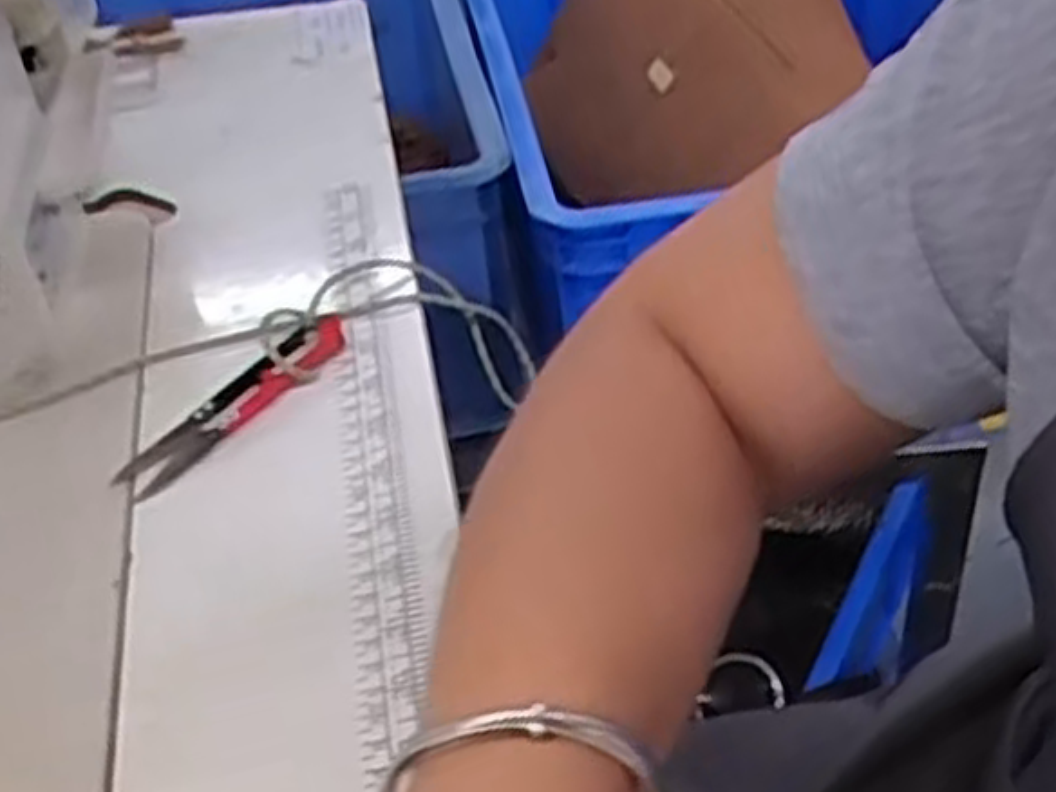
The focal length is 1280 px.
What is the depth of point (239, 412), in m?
0.49
